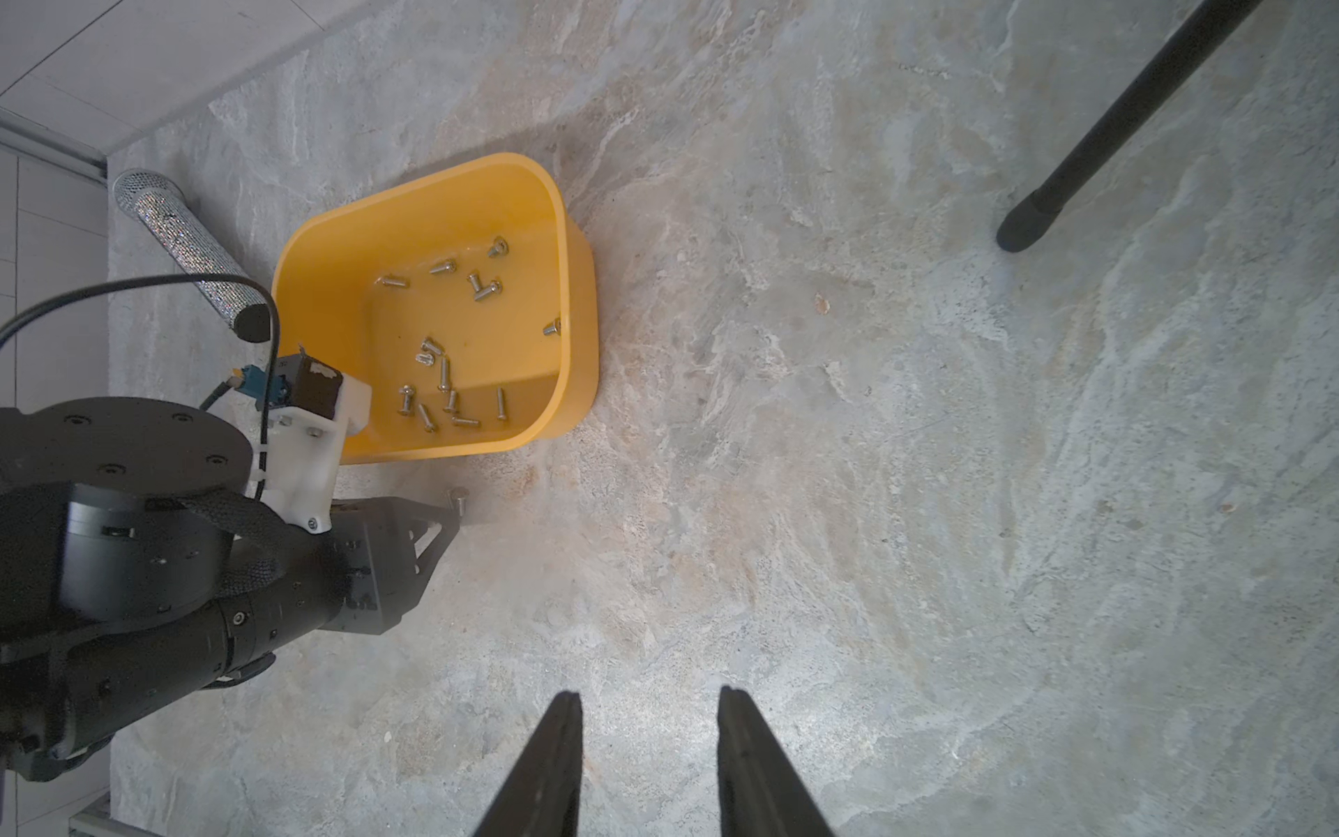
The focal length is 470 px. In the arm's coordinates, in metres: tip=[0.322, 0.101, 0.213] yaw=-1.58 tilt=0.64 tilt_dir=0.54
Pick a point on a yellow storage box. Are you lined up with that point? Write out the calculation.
Yellow storage box: at (577, 304)
Spot straight below the gripper: (772, 558)
Gap right in the image ≈ -0.105 m
Gap up in the image ≈ 0.139 m
Image right, in the arm's axes = (cos(yaw), sin(yaw)) = (cos(-1.58), sin(-1.58)) = (-0.009, -1.000)
Image up, in the arm's axes = (-sin(yaw), cos(yaw)) = (1.000, -0.009)
Move = gap right × image right + gap up × image up = -0.105 × (-0.009, -1.000) + 0.139 × (1.000, -0.009) = (0.140, 0.104) m
Target = tip + move = (0.322, 0.101) + (0.140, 0.104) = (0.462, 0.205) m
Distance to move = √(0.140² + 0.104²) = 0.174 m
Lined up (within 0.02 m)? 0.174 ≥ 0.02, so no
